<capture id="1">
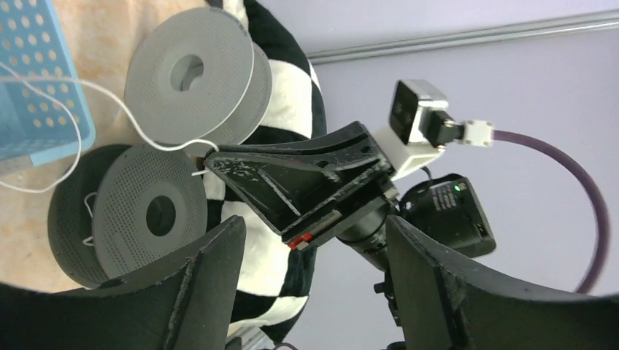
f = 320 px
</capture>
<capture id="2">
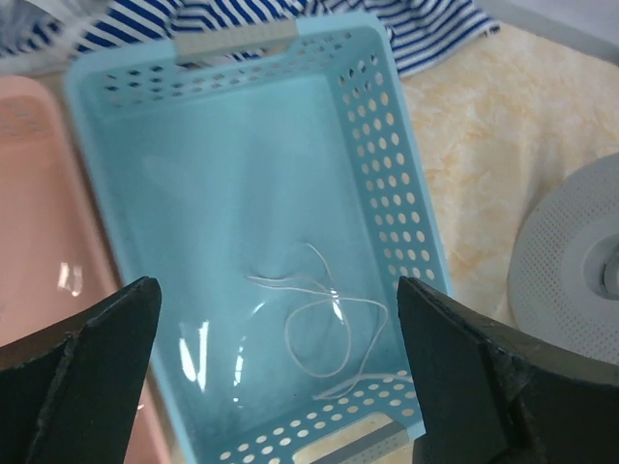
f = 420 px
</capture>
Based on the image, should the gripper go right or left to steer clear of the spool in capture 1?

right

